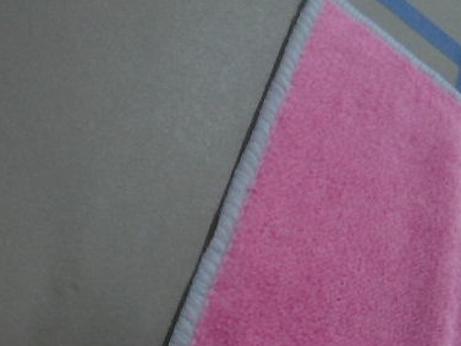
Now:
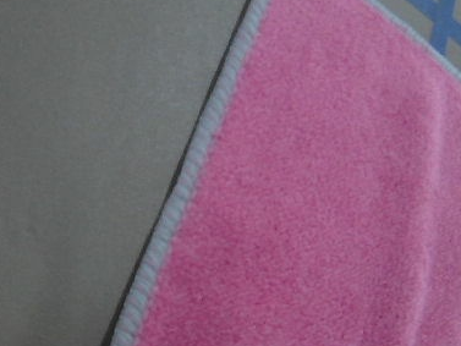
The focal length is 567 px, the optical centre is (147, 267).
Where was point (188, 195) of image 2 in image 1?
[224, 248]
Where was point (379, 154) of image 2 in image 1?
[408, 202]
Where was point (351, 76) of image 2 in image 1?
[380, 125]
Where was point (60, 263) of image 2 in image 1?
[102, 319]
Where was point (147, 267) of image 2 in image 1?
[185, 320]
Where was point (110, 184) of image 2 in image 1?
[150, 239]
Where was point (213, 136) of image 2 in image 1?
[248, 189]
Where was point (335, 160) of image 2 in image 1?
[365, 209]
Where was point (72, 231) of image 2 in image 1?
[114, 287]
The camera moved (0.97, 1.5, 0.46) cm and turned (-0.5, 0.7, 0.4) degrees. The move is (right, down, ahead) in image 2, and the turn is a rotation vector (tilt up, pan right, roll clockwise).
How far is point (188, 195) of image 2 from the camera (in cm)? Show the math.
In image 1: (224, 248)
Lens distortion: small
With the camera's turn undone = (224, 248) rotated by (0.5, -0.7, -0.4) degrees = (217, 243)
Disparity in y = 243 - 195 = 48 px
Pixels from centre = 243 - 267 = -24 px
Depth = (focal length * move down - pixels from centre * move ahead) / disparity = (567 * 1.5 - (-24) * 0.46) / 48 = (850.5 - (-11.04)) / 48 = 861.54 / 48 = 17.9 cm
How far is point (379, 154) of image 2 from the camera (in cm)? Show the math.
In image 1: (408, 202)
Lens distortion: small
With the camera's turn undone = (408, 202) rotated by (0.5, -0.7, -0.4) degrees = (399, 196)
Disparity in y = 196 - 154 = 42 px
Pixels from centre = 196 - 267 = -71 px
Depth = (focal length * move down - pixels from centre * move ahead) / disparity = (567 * 1.5 - (-71) * 0.46) / 42 = (850.5 - (-32.66)) / 42 = 883.16 / 42 = 21.0 cm
